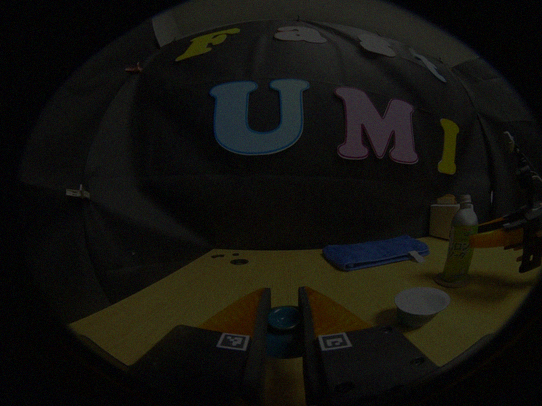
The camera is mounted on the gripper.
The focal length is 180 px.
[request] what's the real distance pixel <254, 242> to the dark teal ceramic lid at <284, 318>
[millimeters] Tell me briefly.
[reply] Straight line: 533 mm.
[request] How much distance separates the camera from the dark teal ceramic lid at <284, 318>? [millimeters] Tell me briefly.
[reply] Approximately 98 mm.
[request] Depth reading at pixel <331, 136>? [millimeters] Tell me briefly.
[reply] 531 mm or so.
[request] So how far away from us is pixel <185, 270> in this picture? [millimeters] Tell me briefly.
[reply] Estimated at 411 mm.
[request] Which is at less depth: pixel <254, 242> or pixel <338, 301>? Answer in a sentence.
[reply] It looks like pixel <338, 301> is nearer.
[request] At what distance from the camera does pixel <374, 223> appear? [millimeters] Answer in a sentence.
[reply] That's 595 mm.
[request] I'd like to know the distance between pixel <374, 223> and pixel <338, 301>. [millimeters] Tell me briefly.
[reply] Estimated: 454 mm.
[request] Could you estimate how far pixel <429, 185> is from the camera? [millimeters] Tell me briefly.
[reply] Depth: 549 mm.
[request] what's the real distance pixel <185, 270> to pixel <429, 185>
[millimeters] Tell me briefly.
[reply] 971 mm or so.
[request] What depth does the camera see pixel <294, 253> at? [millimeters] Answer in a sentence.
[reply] I'd say 605 mm.
